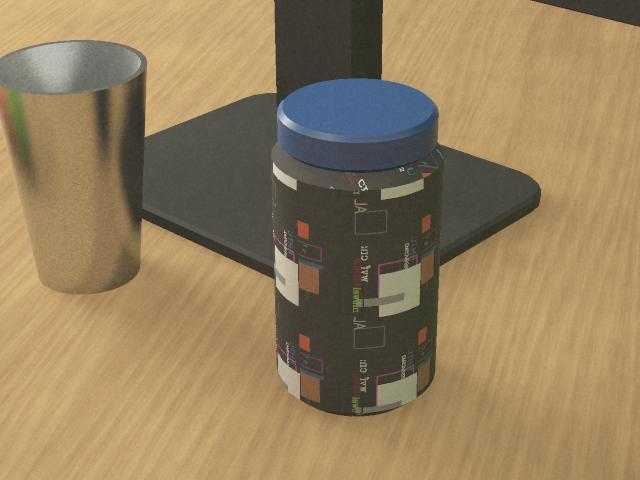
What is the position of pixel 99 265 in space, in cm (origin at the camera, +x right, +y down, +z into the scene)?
(-10.5, 1.2, 62.8)

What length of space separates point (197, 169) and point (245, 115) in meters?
0.082

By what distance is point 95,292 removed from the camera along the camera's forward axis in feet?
2.084

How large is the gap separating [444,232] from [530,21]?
1.225ft

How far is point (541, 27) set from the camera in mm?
979

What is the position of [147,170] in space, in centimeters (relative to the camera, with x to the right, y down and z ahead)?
(-9.7, -3.9, 73.6)

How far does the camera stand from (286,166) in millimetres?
504

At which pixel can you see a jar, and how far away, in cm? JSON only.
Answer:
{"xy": [356, 244], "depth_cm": 50.0}

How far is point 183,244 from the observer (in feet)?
2.230

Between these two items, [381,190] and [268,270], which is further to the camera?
[268,270]

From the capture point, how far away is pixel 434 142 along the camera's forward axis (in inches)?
19.89

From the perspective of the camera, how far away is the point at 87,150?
593 mm

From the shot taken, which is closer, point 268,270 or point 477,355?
point 477,355

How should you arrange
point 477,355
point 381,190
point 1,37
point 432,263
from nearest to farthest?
point 381,190
point 432,263
point 477,355
point 1,37

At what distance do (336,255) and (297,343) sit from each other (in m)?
0.049

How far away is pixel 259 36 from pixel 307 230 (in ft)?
1.590

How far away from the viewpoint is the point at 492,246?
2.216 ft

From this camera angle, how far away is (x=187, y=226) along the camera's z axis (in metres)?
0.678
